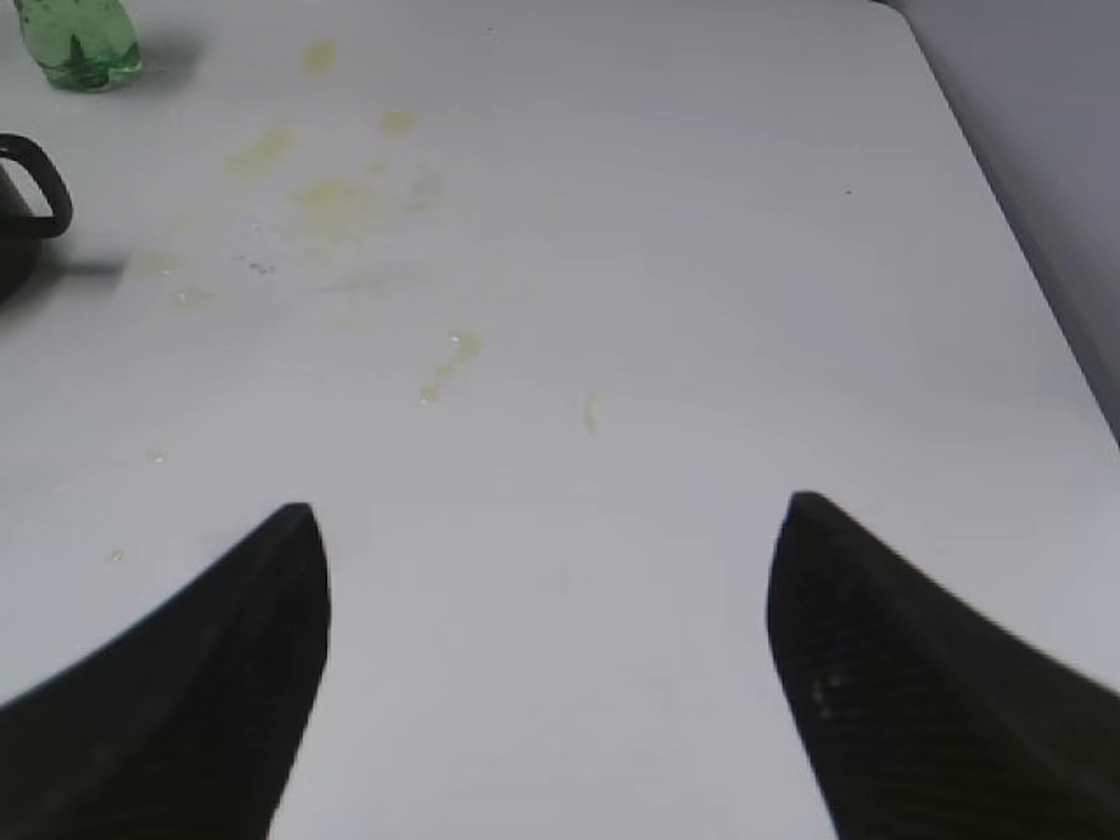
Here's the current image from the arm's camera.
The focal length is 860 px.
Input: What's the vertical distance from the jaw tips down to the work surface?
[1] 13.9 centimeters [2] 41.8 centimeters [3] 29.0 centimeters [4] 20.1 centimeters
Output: 4
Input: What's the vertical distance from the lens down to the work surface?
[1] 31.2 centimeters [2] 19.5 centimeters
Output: 1
